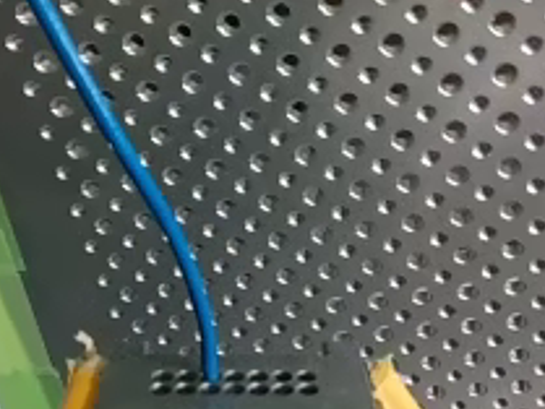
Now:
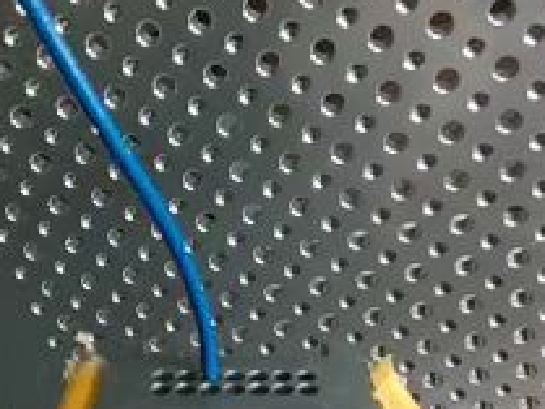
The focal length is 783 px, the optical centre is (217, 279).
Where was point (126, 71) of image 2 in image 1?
[224, 149]
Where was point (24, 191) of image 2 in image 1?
[126, 243]
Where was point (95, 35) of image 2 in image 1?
[200, 119]
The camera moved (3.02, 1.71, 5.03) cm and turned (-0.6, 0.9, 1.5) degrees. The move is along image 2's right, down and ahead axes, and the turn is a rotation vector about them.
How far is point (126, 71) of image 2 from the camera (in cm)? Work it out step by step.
In image 1: (224, 149)
Lens distortion: small
Without the rotation = (224, 149) rotated by (0.6, -0.9, -1.5) degrees = (208, 141)
Parallax in x = 208 − 126 = 82 px
Pixels from centre = 208 − 217 = -9 px
Depth = (focal length × move right − pixels from centre × move ahead) ÷ parallax = (783 × 3.02 − (-9) × 5.03) ÷ 82 = (2364.66 − (-45.27)) ÷ 82 = 2409.93 ÷ 82 = 29.4 cm
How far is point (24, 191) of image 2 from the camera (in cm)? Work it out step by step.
In image 1: (126, 243)
Lens distortion: small
Without the rotation = (126, 243) rotated by (0.6, -0.9, -1.5) degrees = (112, 237)
Parallax in x = 112 − 24 = 88 px
Pixels from centre = 112 − 217 = -105 px
Depth = (focal length × move right − pixels from centre × move ahead) ÷ parallax = (783 × 3.02 − (-105) × 5.03) ÷ 88 = (2364.66 − (-528.15)) ÷ 88 = 2892.81 ÷ 88 = 32.9 cm
